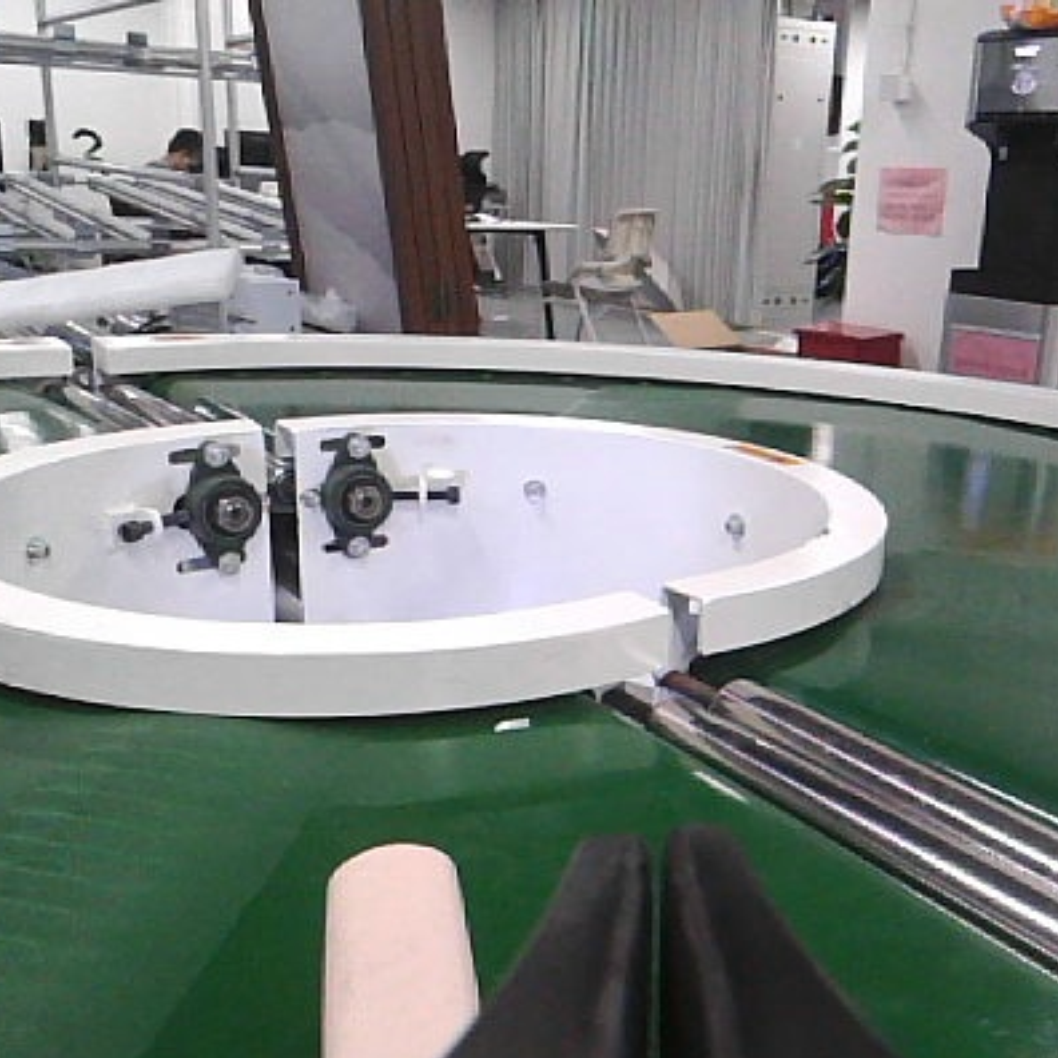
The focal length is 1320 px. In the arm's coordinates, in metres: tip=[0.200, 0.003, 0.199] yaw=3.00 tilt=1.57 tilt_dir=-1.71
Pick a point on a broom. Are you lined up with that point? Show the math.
Broom: pixel (399, 1003)
Going straight down, the gripper lands: below the picture
Gap right in the picture: about -0.052 m
Gap up in the picture: about 0.169 m
Picture right, in the arm's axes = (cos(yaw), sin(yaw)) = (cos(3.00), sin(3.00)) = (-0.990, 0.141)
Picture up, in the arm's axes = (-sin(yaw), cos(yaw)) = (-0.141, -0.990)
Move = gap right * picture right + gap up * picture up = -0.052 * (-0.990, 0.141) + 0.169 * (-0.141, -0.990) = (0.028, -0.175) m
New position = tip + move = (0.200, 0.003) + (0.028, -0.175) = (0.228, -0.172) m
Length of the move = sqrt(0.028^2 + (-0.175)^2) = 0.177 m
Lined up (within 0.02 m)? 0.177 >= 0.02, so no
